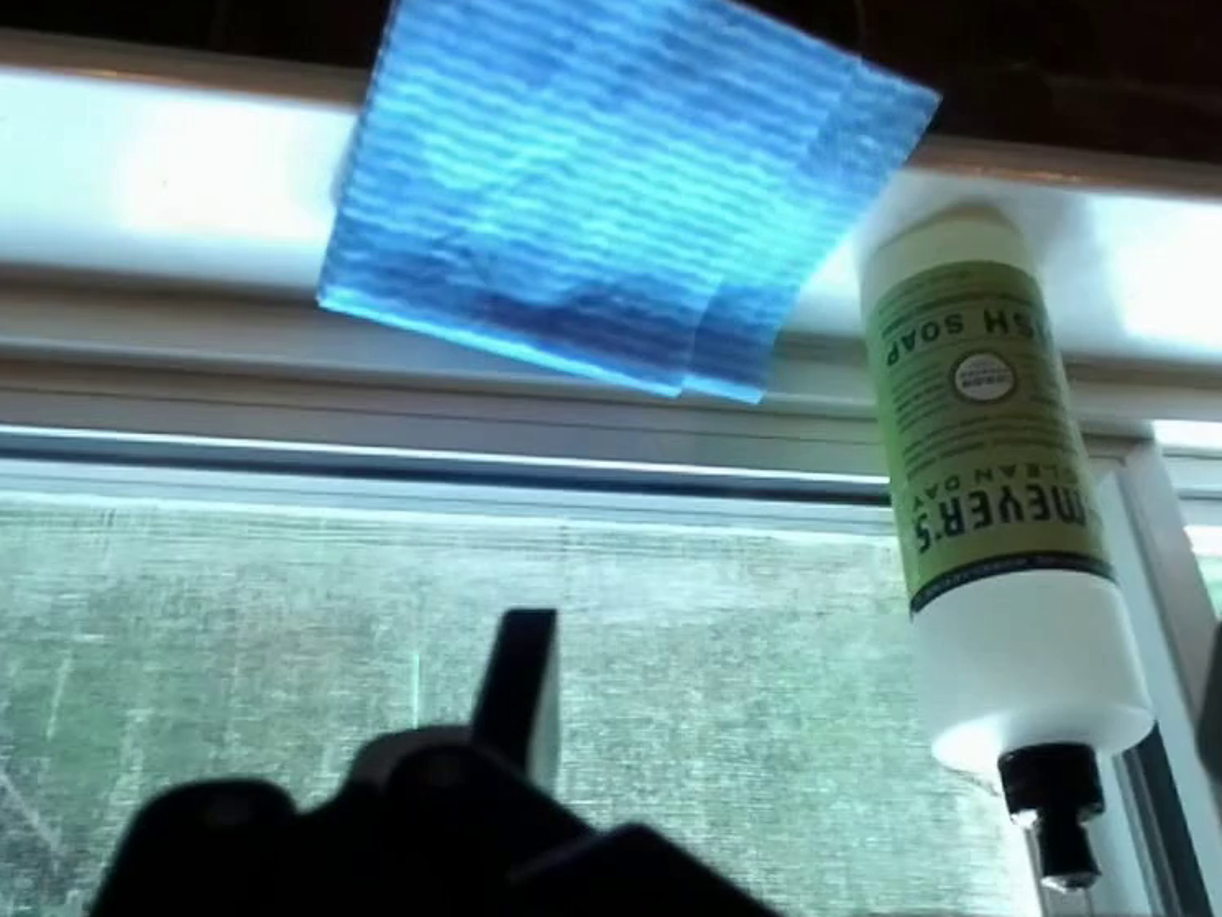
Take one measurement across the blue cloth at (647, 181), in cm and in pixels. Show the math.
True size: about 15.9 cm
Edge pixels: (368, 95), (842, 242)
Apparent size = sqrt((842 - 368)^2 + (242 - 95)^2) = 496 px
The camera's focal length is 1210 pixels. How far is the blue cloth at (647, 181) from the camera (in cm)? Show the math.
Distance from the camera = focal length * true size / apparent size = 1210 * 15.9 / 496 = 38.8 cm
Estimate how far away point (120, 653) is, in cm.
42.6
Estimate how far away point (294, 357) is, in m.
0.42
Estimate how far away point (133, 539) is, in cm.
44.4
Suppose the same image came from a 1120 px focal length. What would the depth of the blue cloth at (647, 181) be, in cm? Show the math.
Distance from the camera = focal length * true size / apparent size = 1120 * 15.9 / 496 = 35.9 cm
